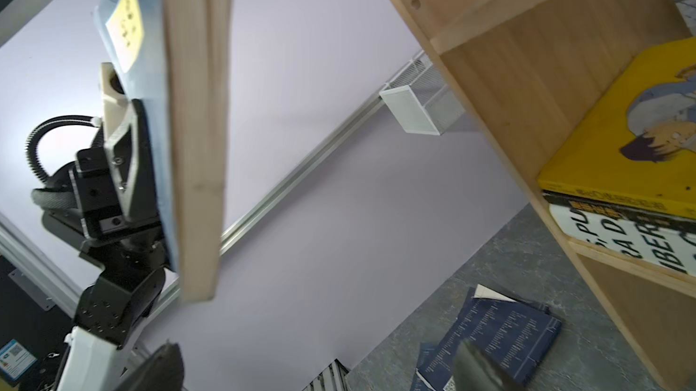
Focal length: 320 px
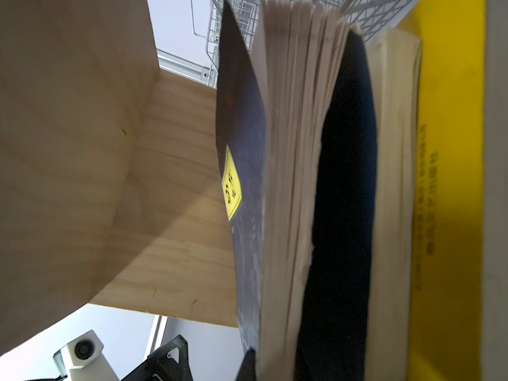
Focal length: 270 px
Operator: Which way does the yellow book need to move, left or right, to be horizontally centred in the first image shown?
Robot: left
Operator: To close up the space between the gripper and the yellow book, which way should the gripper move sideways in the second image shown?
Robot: right
